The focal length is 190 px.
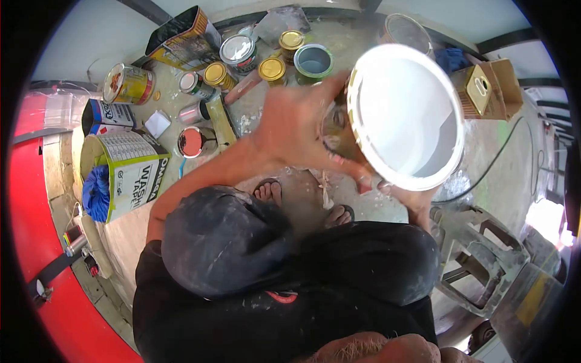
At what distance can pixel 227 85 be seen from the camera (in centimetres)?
47.2

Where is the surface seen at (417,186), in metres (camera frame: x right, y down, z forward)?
(0.129, -0.002, 0.166)

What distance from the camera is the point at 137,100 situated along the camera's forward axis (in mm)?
482

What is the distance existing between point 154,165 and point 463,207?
1.356 m

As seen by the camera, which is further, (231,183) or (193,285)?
(231,183)

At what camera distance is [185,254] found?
148 millimetres

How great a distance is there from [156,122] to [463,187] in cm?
136.6

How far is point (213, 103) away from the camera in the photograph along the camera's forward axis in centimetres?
54.2

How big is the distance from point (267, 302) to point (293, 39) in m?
0.578

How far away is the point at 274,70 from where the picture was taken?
1.364ft

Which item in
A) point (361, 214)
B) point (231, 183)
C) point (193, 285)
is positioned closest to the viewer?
point (193, 285)

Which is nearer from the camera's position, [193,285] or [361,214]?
[193,285]

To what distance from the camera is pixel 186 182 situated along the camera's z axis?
10.15 inches

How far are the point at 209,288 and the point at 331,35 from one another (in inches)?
28.74

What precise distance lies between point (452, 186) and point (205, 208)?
92.4 cm

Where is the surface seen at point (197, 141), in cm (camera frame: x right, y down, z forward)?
(-29.1, -14.1, 48.7)

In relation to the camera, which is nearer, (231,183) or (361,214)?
(231,183)

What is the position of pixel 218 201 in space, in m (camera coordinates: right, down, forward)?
(-0.083, 0.014, 0.190)

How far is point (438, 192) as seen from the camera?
0.631 meters

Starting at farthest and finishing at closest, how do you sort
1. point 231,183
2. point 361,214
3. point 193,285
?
1. point 361,214
2. point 231,183
3. point 193,285

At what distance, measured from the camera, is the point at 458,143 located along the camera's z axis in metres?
0.156

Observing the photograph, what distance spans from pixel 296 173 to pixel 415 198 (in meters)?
0.419

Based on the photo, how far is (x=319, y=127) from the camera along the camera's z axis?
18.3cm
